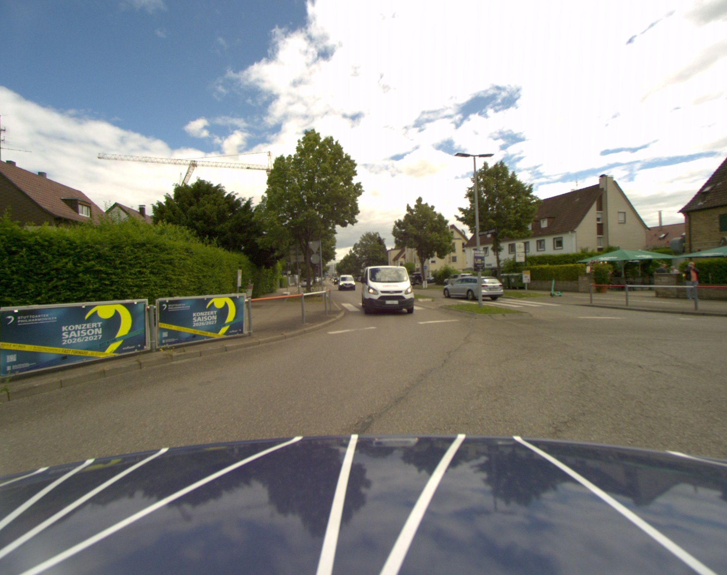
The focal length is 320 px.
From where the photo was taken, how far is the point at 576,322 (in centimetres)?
1091

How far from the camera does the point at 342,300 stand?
68.6ft

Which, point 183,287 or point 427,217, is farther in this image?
point 427,217

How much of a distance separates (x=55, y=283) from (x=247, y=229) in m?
13.4

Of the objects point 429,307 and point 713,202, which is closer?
point 429,307

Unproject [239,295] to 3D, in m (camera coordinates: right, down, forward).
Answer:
(-6.40, 0.39, 16.14)

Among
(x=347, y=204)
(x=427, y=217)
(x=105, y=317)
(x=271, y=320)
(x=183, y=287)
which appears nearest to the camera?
(x=105, y=317)

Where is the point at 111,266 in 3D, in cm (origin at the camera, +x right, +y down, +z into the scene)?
(-643, -54, 786)

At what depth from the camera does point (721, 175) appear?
1103 inches

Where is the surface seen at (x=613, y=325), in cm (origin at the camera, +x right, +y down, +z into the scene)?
(779, 118, 1014)

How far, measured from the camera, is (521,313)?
44.0ft

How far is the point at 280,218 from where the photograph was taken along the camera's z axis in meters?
18.6

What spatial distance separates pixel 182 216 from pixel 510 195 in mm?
22900

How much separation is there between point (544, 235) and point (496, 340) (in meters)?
37.8

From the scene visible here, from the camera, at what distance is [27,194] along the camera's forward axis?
20.6m

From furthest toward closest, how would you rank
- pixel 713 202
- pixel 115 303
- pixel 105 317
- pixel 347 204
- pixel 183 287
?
pixel 713 202, pixel 347 204, pixel 183 287, pixel 115 303, pixel 105 317

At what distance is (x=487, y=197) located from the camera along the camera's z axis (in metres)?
23.8

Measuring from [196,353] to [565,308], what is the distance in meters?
15.8

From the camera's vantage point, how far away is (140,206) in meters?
41.7

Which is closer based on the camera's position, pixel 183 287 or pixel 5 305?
pixel 5 305

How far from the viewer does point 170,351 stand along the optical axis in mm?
6122

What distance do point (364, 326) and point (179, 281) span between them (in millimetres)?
6017

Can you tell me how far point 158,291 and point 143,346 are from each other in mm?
3780
